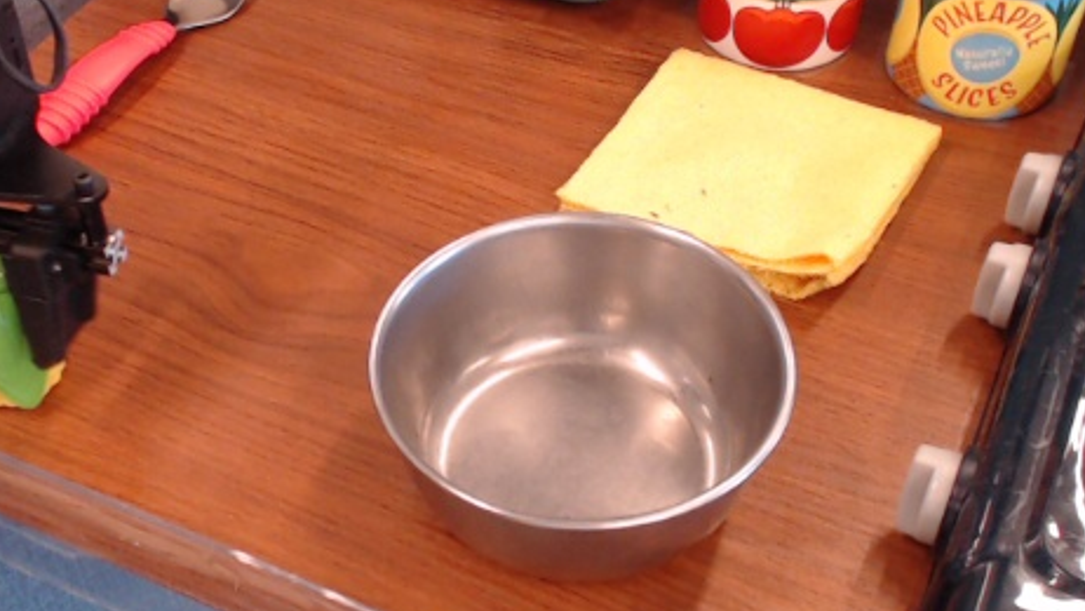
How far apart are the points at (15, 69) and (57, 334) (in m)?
0.08
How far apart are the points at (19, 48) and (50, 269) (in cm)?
6.4
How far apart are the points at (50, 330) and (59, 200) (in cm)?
4.5
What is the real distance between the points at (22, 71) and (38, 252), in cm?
5.5
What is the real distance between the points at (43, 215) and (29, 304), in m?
0.03
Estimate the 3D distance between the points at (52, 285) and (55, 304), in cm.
0.7
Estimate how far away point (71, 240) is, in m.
0.40
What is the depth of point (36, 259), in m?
0.39
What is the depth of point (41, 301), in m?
0.40
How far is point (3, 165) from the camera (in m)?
0.40
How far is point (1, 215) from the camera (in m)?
0.41
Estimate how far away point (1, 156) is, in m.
0.40
